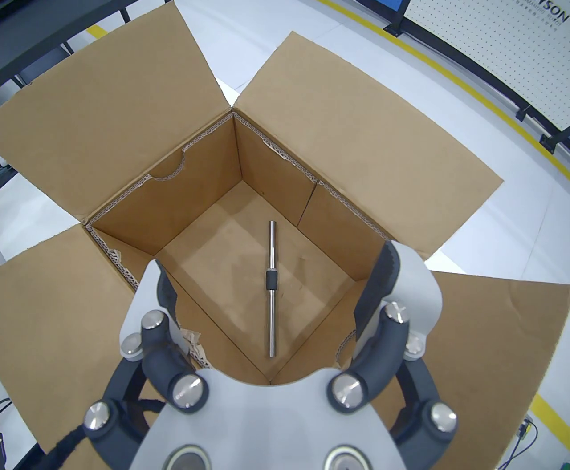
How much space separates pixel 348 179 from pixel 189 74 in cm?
21.6

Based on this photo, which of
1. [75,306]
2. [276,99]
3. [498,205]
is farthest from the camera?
[498,205]

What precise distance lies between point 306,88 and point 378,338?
28.6 centimetres

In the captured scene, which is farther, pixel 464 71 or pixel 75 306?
pixel 464 71

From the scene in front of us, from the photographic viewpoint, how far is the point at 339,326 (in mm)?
286

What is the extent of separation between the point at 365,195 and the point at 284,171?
0.111 meters

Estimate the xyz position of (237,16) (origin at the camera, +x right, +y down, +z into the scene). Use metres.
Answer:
(-0.306, -1.773, 1.565)

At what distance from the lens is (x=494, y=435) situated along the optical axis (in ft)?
0.347

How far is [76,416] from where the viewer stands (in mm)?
154

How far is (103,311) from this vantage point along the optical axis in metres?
0.197

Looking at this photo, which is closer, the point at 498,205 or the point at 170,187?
the point at 170,187

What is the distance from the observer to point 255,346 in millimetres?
342

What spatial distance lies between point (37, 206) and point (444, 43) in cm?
248.6

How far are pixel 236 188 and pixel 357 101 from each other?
255 millimetres

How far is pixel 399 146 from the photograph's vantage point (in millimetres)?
231

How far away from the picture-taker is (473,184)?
0.702 feet

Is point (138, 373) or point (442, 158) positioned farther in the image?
point (442, 158)

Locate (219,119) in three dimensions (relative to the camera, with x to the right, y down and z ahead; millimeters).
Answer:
(-74, -152, 269)

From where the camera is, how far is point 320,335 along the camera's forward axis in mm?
314

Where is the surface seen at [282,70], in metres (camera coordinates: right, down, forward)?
(0.007, -0.215, 0.264)

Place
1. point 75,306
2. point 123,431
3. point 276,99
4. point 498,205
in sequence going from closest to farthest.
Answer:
1. point 123,431
2. point 75,306
3. point 276,99
4. point 498,205

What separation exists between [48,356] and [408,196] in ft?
1.204

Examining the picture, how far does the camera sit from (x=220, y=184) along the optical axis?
37.0 centimetres
